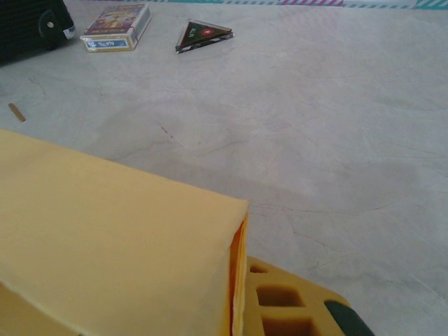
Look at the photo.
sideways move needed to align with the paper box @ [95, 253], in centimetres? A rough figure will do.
Left: 3 cm.
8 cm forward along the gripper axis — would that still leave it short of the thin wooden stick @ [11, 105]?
Yes.
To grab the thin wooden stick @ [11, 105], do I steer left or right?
Left.
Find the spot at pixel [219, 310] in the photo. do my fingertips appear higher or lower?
Higher.
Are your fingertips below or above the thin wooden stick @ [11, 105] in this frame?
Below.
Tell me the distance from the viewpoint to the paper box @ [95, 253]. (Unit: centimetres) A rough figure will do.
7 cm.
